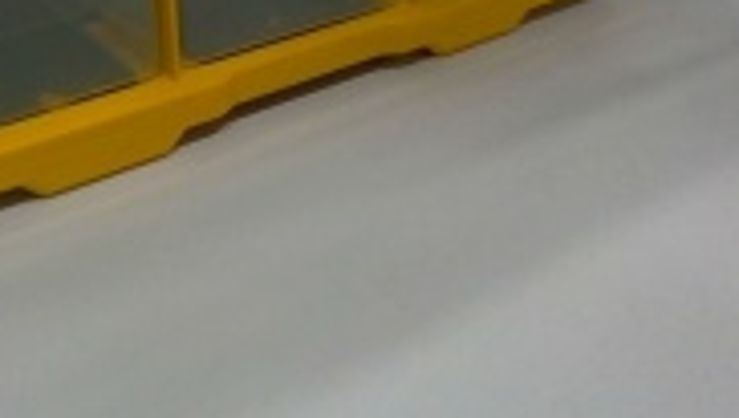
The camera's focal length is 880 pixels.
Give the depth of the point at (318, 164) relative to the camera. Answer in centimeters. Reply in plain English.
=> The point at (318, 164) is at a depth of 32.9 cm.
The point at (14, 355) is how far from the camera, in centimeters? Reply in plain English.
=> The point at (14, 355) has a depth from the camera of 24.1 cm.
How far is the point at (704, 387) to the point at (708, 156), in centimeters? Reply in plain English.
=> In the real scene, the point at (704, 387) and the point at (708, 156) are separated by 12.7 cm, point to point.
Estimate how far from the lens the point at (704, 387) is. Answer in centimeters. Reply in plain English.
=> From the lens, the point at (704, 387) is about 25.2 cm away.
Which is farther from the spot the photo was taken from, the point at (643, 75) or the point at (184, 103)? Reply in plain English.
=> For the point at (643, 75) versus the point at (184, 103), the deeper object is the point at (643, 75).
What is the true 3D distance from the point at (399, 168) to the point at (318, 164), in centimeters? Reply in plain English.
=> The point at (399, 168) and the point at (318, 164) are 3.0 cm apart.
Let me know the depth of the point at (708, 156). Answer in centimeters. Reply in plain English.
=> Measured from the camera, the point at (708, 156) is 35.2 cm away.
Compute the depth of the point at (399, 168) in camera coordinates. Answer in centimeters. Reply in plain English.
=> In this image, the depth of the point at (399, 168) is roughly 33.1 cm.
